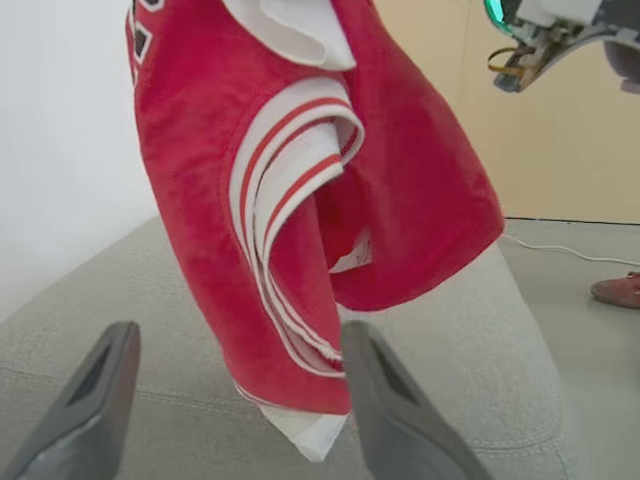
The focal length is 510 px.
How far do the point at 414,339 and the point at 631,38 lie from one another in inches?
11.24

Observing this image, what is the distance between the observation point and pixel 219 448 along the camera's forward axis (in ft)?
1.222

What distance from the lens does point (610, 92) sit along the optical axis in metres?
1.691

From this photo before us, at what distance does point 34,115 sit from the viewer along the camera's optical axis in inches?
21.84

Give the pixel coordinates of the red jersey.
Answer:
[304, 144]

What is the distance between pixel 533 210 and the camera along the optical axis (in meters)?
1.861

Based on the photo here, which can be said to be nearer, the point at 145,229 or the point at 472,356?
the point at 472,356

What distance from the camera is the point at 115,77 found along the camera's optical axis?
69.9 cm

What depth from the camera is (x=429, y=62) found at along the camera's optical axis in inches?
67.56

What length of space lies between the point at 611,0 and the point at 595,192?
182.4 centimetres

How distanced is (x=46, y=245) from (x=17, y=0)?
0.914ft

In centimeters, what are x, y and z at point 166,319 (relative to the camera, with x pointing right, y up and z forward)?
(-13.8, -7.3, 44.4)

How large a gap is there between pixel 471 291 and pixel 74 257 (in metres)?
0.503

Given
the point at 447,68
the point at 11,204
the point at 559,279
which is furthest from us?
the point at 447,68

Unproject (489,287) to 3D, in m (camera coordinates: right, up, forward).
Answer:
(0.174, -0.051, 0.547)

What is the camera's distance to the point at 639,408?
935 mm

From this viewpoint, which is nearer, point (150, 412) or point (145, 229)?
point (150, 412)

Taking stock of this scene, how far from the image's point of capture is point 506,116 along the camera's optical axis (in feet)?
5.788
